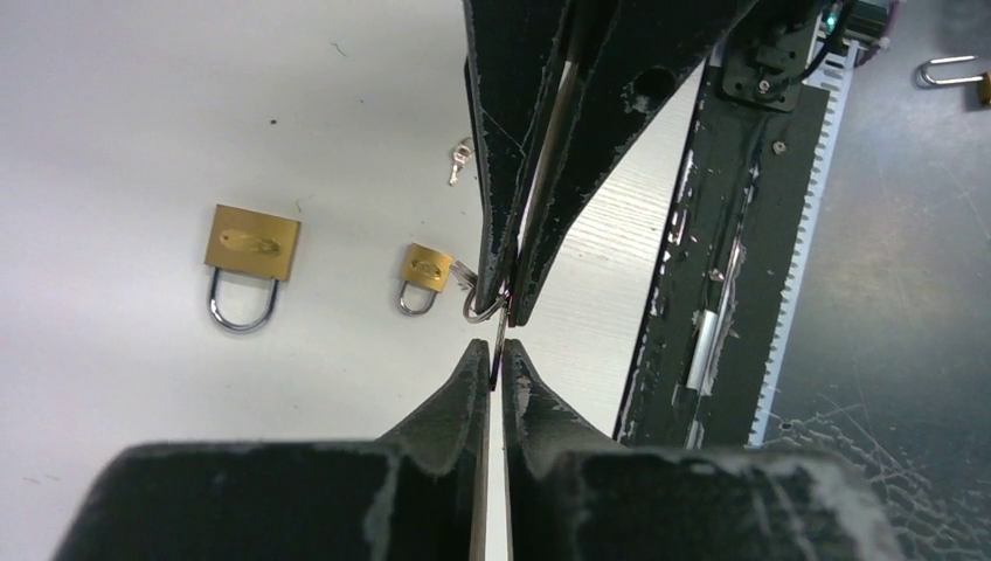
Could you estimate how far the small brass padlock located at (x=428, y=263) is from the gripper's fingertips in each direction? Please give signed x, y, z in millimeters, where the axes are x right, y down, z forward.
(-60, -34, 270)
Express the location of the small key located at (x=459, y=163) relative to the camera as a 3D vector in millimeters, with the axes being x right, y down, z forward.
(-37, -101, 429)
